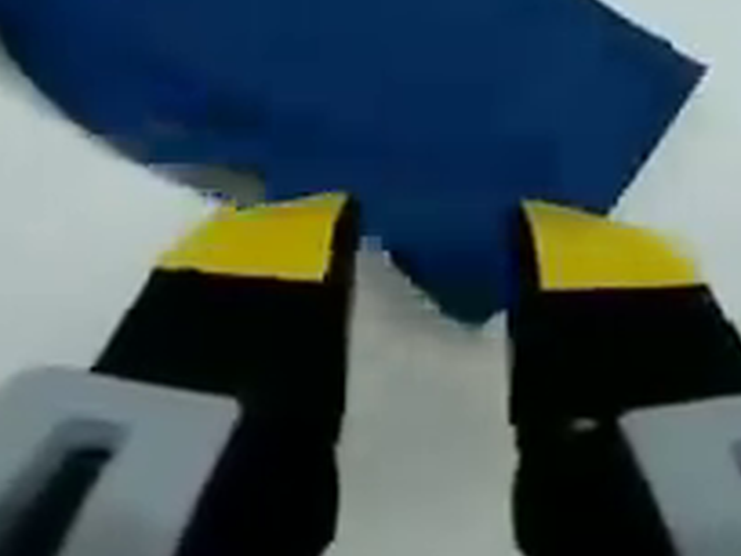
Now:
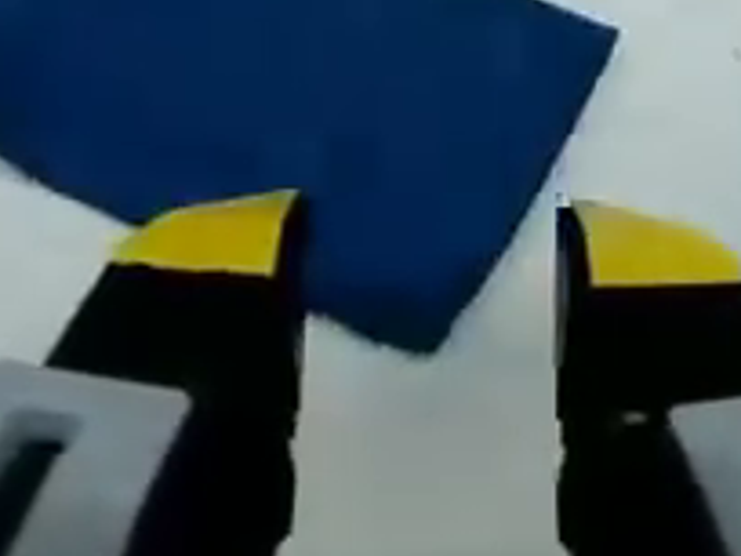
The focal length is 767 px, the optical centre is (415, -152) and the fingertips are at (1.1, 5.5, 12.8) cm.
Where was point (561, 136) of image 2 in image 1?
[634, 164]
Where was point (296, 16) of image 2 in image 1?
out of view
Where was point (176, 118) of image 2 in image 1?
[217, 73]
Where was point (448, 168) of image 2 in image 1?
[503, 178]
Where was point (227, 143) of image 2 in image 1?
[279, 110]
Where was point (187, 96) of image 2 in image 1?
[231, 52]
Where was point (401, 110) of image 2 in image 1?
[463, 108]
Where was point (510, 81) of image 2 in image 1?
[580, 96]
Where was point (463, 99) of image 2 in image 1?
[531, 107]
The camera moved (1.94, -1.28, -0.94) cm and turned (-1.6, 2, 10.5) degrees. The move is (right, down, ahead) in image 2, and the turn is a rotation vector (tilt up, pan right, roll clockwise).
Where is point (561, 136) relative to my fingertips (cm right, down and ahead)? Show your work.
In image 1: (634, 164)
Lens distortion: too large to triangulate
Estimated depth ≈ 16.8 cm
Right of the camera ≈ 3.4 cm
Down from the camera ≈ 6.7 cm
From the fingertips = (right, down, depth) - fingertips = (3.4, 6.7, 16.8) - (1.1, 5.5, 12.8) = (2.3, 1.2, 4.0) cm
Would closing now pinch that exact spot? no
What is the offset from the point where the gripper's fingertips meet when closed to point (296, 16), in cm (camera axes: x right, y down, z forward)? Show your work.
In image 1: out of view, so can't triangulate
Estimated depth ≈ 18.1 cm
Right of the camera ≈ -2.9 cm
Down from the camera ≈ 4.1 cm
From the fingertips = (right, down, depth) - fingertips = (-2.9, 4.1, 18.1) - (1.1, 5.5, 12.8) = (-4.0, -1.4, 5.3) cm
Would closing now pinch that exact spot? no
